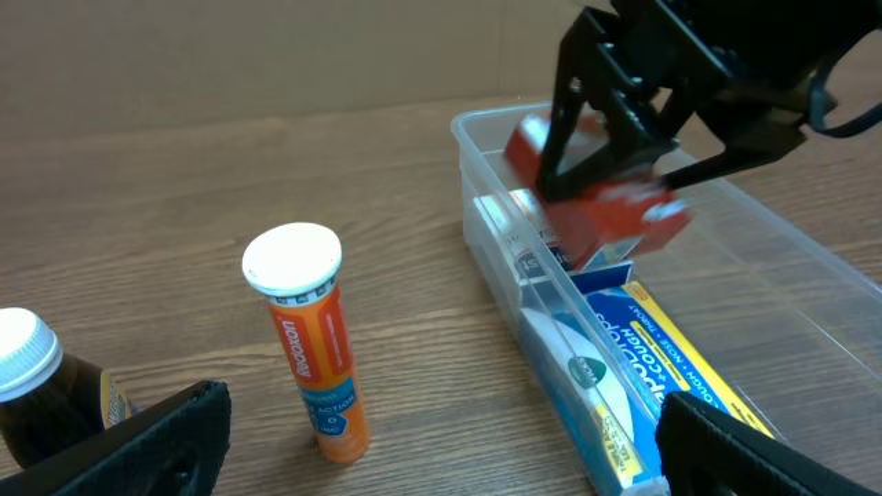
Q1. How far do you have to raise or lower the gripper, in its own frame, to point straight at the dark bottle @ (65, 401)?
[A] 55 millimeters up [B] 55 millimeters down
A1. [B]

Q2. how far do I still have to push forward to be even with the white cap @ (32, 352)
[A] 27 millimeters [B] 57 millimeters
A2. [B]

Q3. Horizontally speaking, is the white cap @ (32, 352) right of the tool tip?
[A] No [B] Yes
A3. [A]

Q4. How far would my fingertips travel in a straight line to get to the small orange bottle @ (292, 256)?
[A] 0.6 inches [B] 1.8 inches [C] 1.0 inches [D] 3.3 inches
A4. [D]

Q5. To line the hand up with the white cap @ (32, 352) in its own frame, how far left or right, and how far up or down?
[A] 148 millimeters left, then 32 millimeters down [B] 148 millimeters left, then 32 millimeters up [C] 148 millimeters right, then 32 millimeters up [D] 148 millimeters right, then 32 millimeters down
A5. [A]

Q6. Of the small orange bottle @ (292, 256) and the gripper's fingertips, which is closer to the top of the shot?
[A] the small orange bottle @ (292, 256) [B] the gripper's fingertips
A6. [A]

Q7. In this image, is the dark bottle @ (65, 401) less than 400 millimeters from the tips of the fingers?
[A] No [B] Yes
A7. [B]

